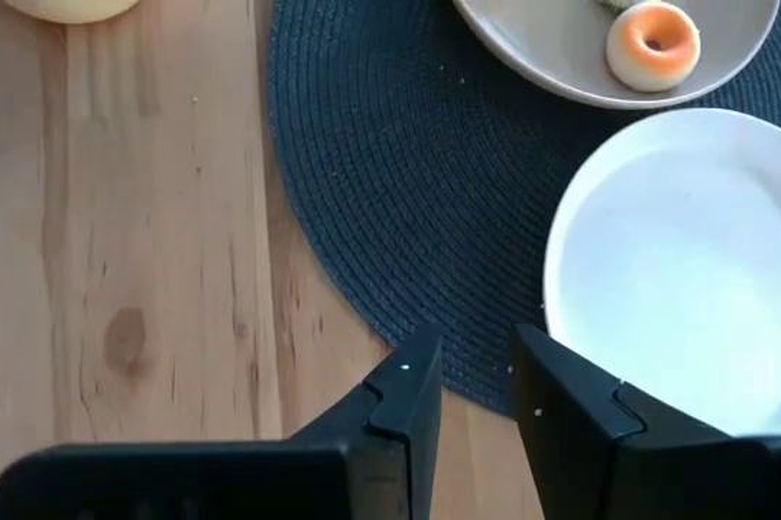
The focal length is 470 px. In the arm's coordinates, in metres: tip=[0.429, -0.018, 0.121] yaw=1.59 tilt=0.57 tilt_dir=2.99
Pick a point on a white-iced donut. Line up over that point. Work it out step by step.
White-iced donut: at (653, 41)
Spot straight below the gripper: (431, 348)
Offset right in the image ~ 0.114 m
Offset up in the image ~ 0.161 m
Image right, in the arm's axes = (cos(yaw), sin(yaw)) = (cos(1.59), sin(1.59)) = (-0.019, 1.000)
Image up, in the arm's axes = (-sin(yaw), cos(yaw)) = (-1.000, -0.019)
Move = offset right * image right + offset up * image up = 0.114 * (-0.019, 1.000) + 0.161 * (-1.000, -0.019) = (-0.163, 0.111) m
Goal = tip + move = (0.429, -0.018) + (-0.163, 0.111) = (0.266, 0.093) m
Distance to move = sqrt((-0.163)**2 + 0.111**2) = 0.197 m
Lined up to begin with (within 0.02 m)? 0.197 >= 0.02, so no
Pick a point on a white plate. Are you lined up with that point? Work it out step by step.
White plate: at (720, 288)
Spot straight below the gripper: (431, 348)
Offset right in the image ~ 0.159 m
Offset up in the image ~ 0.033 m
Image right, in the arm's axes = (cos(yaw), sin(yaw)) = (cos(1.59), sin(1.59)) = (-0.019, 1.000)
Image up, in the arm's axes = (-sin(yaw), cos(yaw)) = (-1.000, -0.019)
Move = offset right * image right + offset up * image up = 0.159 * (-0.019, 1.000) + 0.033 * (-1.000, -0.019) = (-0.036, 0.158) m
Goal = tip + move = (0.429, -0.018) + (-0.036, 0.158) = (0.393, 0.140) m
Distance to move = sqrt((-0.036)**2 + 0.158**2) = 0.162 m
Lined up (within 0.02 m)? 0.162 >= 0.02, so no
